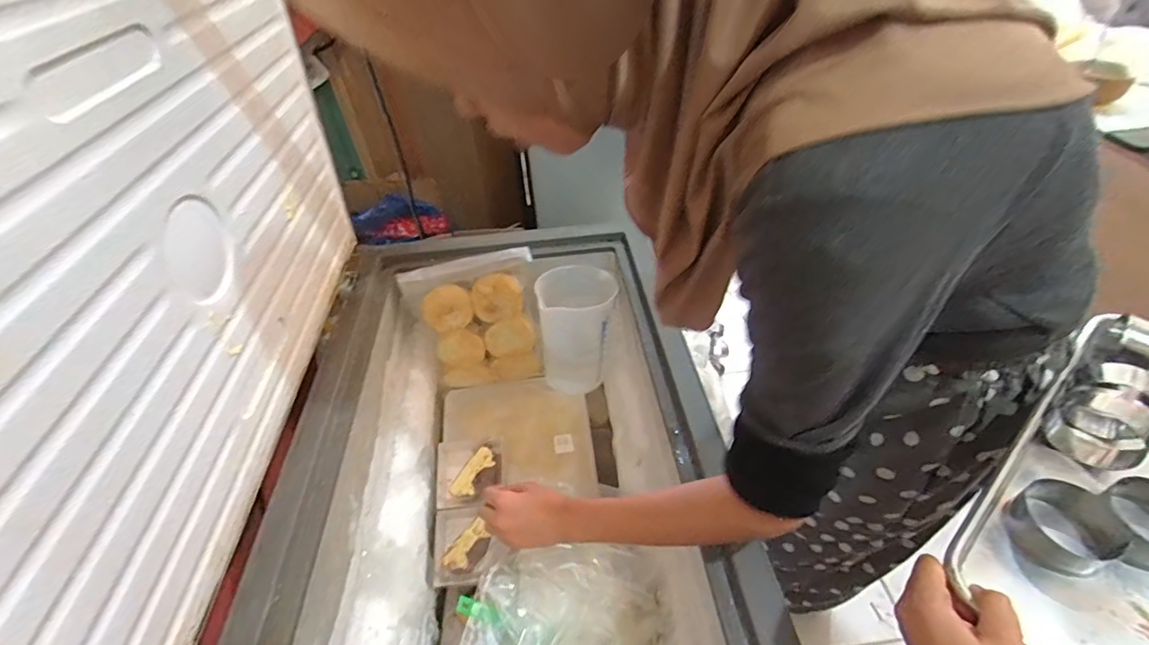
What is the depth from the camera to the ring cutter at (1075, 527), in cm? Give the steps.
Opposite edges: (1006, 532), (1130, 532)
Real size across the line of sight: about 9.5 cm
Size in the image = 1130 - 1006 = 124 px
Focal length: about 490 px
Distance = focal length * real size / size in the image = 490 * 9.5 / 124 = 37.5 cm
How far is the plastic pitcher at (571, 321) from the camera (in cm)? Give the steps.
Opposite edges: (576, 264), (576, 394)
Real size across the line of sight: about 24.9 cm
Size in the image = 394 - 264 = 130 px
Distance = focal length * real size / size in the image = 490 * 24.9 / 130 = 93.9 cm
